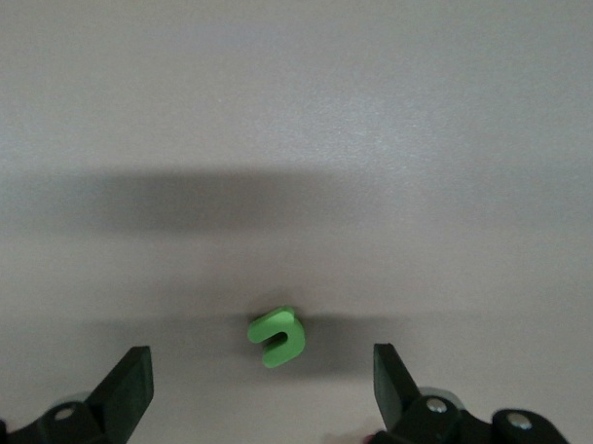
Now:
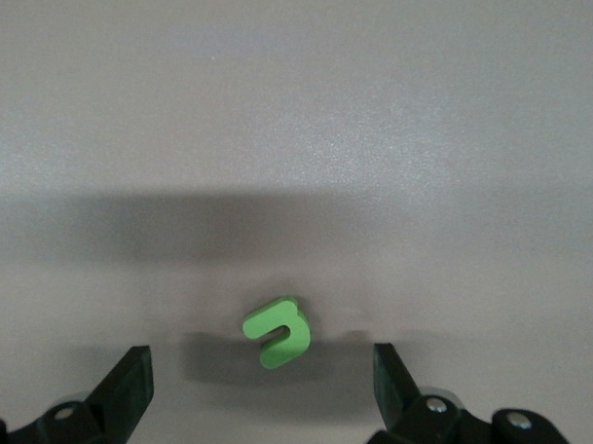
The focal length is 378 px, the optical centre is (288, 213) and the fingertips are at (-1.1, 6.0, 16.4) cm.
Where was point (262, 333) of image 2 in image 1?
[263, 338]
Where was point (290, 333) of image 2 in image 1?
[288, 338]
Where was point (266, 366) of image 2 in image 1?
[267, 365]
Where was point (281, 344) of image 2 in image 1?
[280, 347]
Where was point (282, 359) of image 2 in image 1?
[281, 360]
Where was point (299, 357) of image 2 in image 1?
[295, 357]
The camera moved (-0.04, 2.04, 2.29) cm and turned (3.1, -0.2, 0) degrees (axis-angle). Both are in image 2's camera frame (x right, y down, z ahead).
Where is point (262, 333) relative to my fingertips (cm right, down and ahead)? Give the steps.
In image 1: (263, 338)
Lens distortion: small
Corrected for the turn = (263, 338) rotated by (-3.1, 0.2, 0) degrees = (264, 361)
Shift in y = 361 − 333 = 28 px
Pixels from centre = 361 − 213 = 148 px
Depth = (focal length × move down − pixels from centre × move ahead) / shift = (378 × 2.04 − 148 × 2.29) / 28 = (771.12 − 338.92) / 28 = 432.2 / 28 = 15.4 cm
Right of the camera = (x − centre x) × depth / focal length = (262 − 288) × 15.4 / 378 = -1.1 cm
Down from the camera = (y − centre y) × depth / focal length = (333 − 213) × 15.4 / 378 = 4.9 cm
Offset = (right, down, depth) − fingertips = (-1.1, 4.9, 15.4) − (-1.1, 6.0, 16.4) = (0.0, -1.1, -1.0) cm
Would closing now pinch that exact spot? maybe
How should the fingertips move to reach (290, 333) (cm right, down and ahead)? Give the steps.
In image 1: (288, 338)
Lens distortion: small
Corrected for the turn = (288, 338) rotated by (-3.1, 0.2, 0) degrees = (289, 361)
Shift in y = 361 − 333 = 28 px
Pixels from centre = 361 − 213 = 148 px
Depth = (focal length × move down − pixels from centre × move ahead) / shift = (378 × 2.04 − 148 × 2.29) / 28 = (771.12 − 338.92) / 28 = 432.2 / 28 = 15.4 cm
Right of the camera = (x − centre x) × depth / focal length = (290 − 288) × 15.4 / 378 = 0.1 cm
Down from the camera = (y − centre y) × depth / focal length = (333 − 213) × 15.4 / 378 = 4.9 cm
Offset = (right, down, depth) − fingertips = (0.1, 4.9, 15.4) − (-1.1, 6.0, 16.4) = (1.2, -1.1, -1.0) cm
Would closing now pinch that exact spot? maybe
